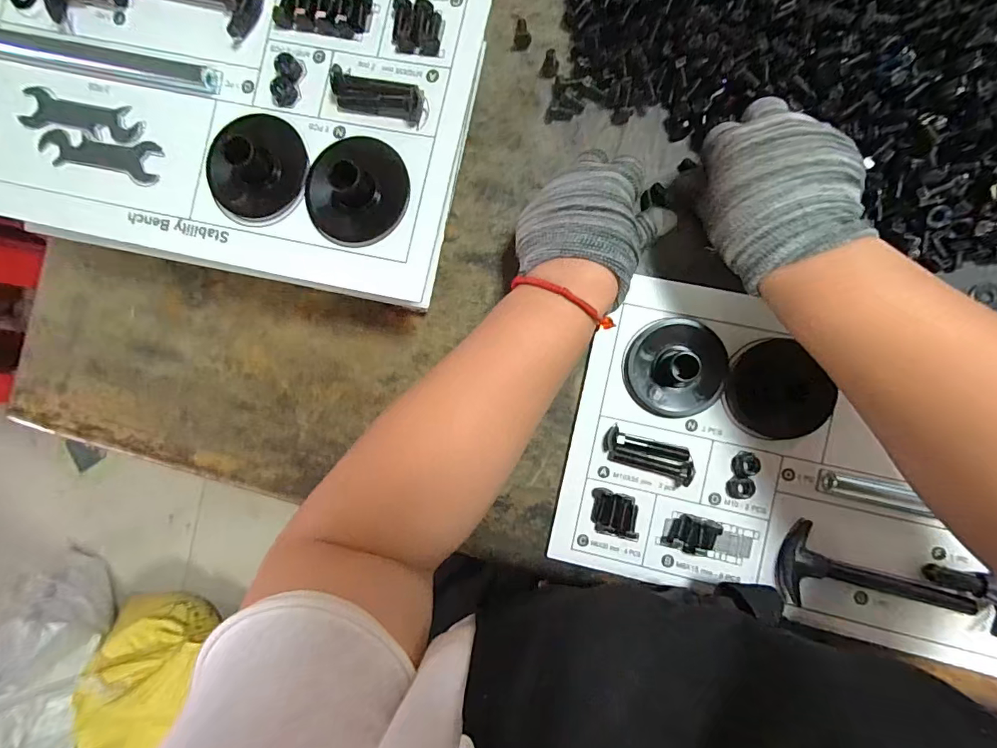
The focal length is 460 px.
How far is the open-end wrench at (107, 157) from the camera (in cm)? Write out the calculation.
Opposite edges: (39, 139), (163, 155)
True size across the line of sight ≈ 8.9 cm
Apparent size = √((163 − 39)² + (155 − 139)²) = 125 px
Distance = focal length × true size ÷ apparent size = 460 × 8.9 ÷ 125 = 32.8 cm
